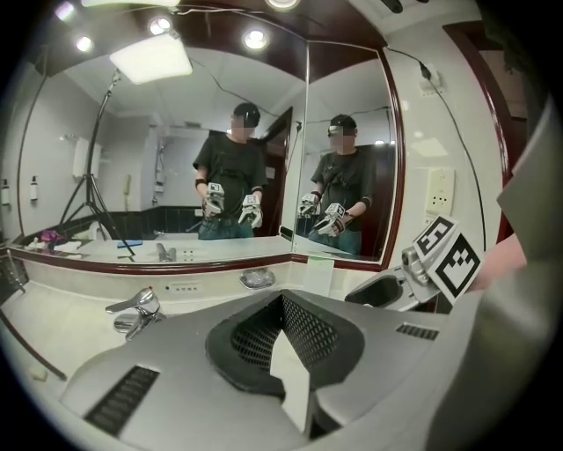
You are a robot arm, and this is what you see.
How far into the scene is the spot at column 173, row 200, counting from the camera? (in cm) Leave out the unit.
186.8
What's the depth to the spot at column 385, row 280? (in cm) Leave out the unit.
17.4
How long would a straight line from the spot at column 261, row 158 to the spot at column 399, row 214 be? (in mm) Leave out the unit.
892
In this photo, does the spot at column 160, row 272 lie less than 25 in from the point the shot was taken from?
yes
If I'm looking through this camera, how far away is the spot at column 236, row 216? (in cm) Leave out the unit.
96.2
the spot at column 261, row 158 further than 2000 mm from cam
no
